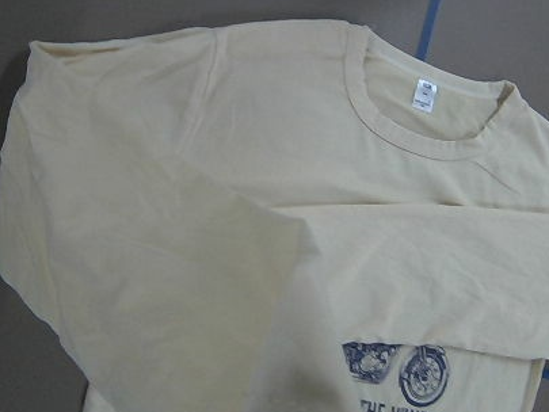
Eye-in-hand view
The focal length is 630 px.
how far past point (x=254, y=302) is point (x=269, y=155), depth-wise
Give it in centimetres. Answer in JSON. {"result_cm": 27.4}
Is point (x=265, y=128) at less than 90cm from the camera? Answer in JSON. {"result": true}
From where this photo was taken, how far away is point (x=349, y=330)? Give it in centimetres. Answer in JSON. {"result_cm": 50.9}
